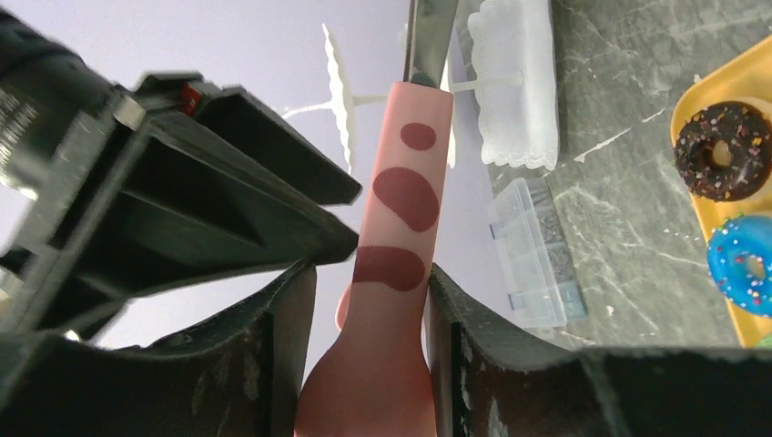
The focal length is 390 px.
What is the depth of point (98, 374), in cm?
4.1
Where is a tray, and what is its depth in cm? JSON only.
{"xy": [741, 79], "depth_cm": 26.1}
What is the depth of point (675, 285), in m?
0.349
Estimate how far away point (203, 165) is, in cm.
13.2
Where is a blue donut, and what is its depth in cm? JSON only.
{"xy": [741, 240], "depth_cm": 25.0}
